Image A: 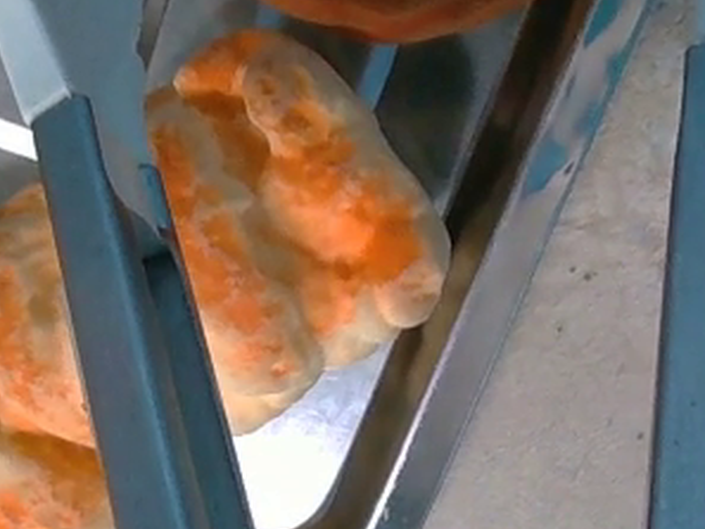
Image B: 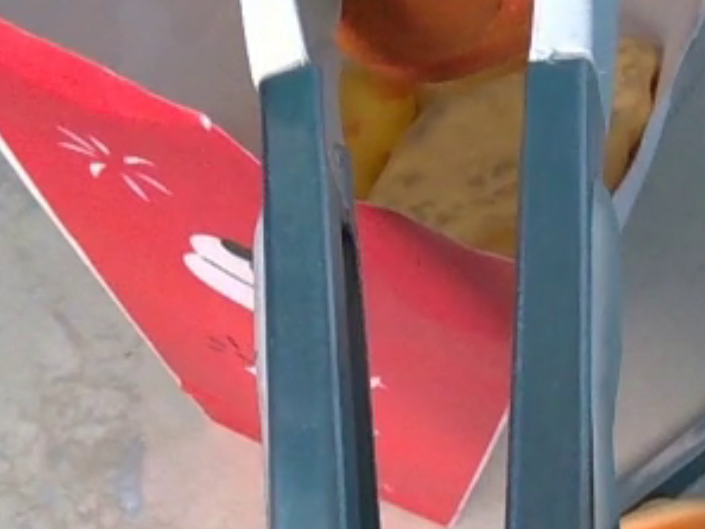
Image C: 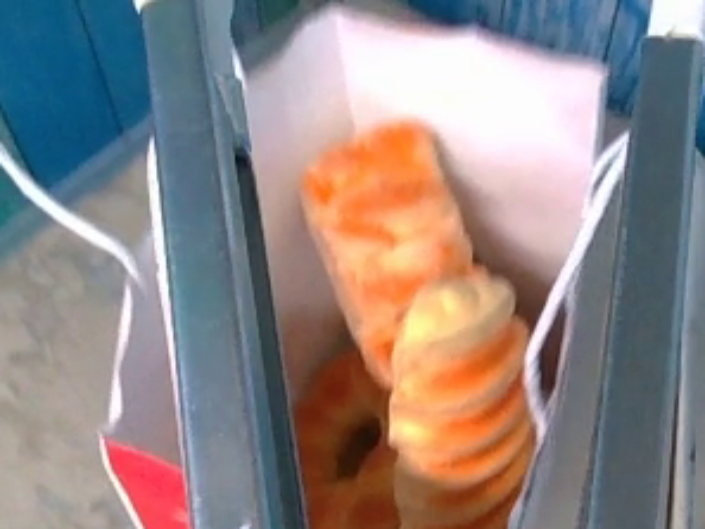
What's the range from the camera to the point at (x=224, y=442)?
8.7 cm

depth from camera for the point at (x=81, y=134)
73.8 cm

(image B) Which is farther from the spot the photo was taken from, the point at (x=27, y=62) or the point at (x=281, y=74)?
the point at (x=27, y=62)

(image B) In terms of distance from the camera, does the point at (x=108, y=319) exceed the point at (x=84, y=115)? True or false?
true

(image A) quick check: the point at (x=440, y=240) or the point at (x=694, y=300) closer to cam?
the point at (x=694, y=300)

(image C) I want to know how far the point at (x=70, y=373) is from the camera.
59.0 cm

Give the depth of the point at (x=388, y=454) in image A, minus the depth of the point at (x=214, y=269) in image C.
10.4 cm

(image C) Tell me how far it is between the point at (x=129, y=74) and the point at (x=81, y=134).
5.9 cm

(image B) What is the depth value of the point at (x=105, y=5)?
21.5 cm

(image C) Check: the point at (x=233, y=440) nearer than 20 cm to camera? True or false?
true

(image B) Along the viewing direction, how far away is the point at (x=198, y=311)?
23.3 cm

